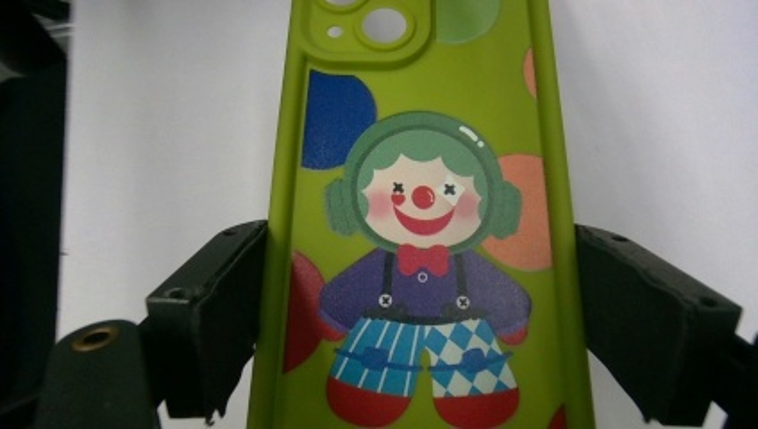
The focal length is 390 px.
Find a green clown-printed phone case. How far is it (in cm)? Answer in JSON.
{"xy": [422, 317], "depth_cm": 8.1}
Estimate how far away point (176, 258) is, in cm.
17.7
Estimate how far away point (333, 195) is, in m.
0.09
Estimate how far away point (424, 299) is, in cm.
8.2
